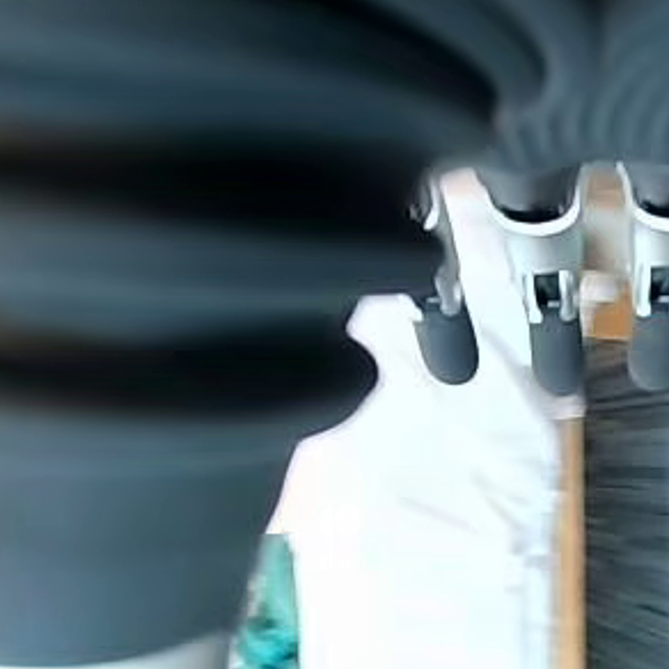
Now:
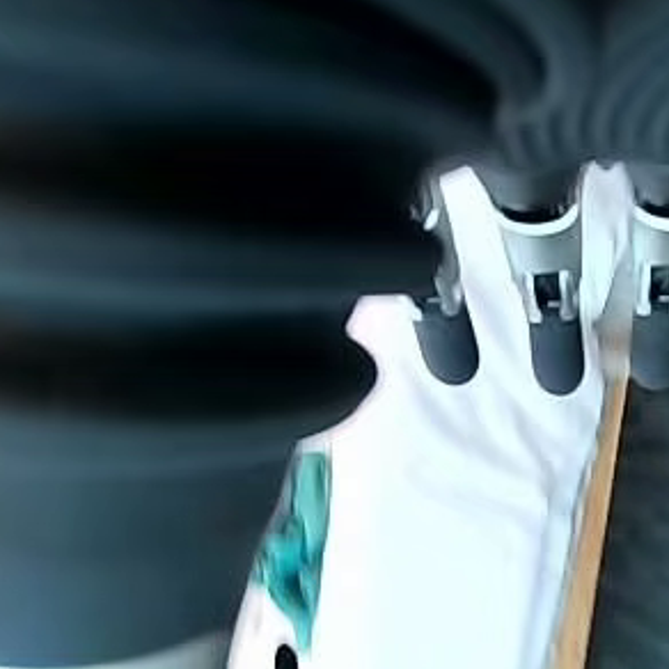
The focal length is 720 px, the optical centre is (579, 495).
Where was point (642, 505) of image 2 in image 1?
[615, 538]
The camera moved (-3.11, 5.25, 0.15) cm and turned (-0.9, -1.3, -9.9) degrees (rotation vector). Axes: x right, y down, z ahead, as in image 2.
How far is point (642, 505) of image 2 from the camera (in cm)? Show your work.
Same point in image 1: (615, 538)
Lens distortion: small
Without the rotation = (615, 538) rotated by (0.9, 1.3, 9.9) degrees = (624, 534)
Parallax in y = 534 - 505 = 29 px
Pixels from centre = 534 - 495 = 39 px
Depth = (focal length × move down - pixels from centre × move ahead) / parallax = (720 × 5.25 - 39 × 0.15) / 29 = (3780 - 5.85) / 29 = 3774.15 / 29 = 130.1 cm
